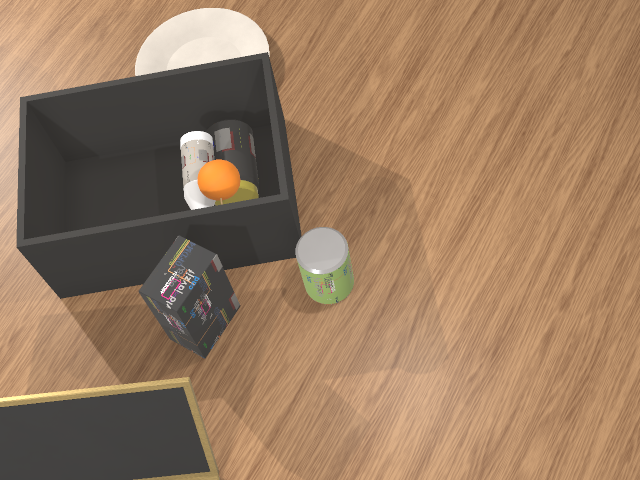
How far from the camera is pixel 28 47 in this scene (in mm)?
1684

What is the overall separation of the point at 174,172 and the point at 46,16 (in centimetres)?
44.7

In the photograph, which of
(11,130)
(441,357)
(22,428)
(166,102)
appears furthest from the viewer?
(11,130)

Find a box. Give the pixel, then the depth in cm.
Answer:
(191, 296), 123.0 cm

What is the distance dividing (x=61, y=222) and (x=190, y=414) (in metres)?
0.45

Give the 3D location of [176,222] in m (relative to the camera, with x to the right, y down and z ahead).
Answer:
(-0.197, -0.024, 1.284)

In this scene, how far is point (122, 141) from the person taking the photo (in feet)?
5.00

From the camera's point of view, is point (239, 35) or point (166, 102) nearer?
point (166, 102)

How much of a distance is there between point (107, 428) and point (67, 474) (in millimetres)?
112

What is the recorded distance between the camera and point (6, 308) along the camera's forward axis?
143.5 cm

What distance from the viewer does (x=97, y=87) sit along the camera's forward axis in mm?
1402

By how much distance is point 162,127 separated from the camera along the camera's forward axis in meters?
1.50

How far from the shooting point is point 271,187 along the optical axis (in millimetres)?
1481

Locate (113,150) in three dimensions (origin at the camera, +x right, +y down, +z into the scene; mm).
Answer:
(-340, -147, 1541)

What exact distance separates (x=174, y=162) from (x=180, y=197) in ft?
0.23

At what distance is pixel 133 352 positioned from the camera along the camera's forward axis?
1377 millimetres

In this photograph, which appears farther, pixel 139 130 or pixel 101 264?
pixel 139 130

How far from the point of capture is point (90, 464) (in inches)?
48.95
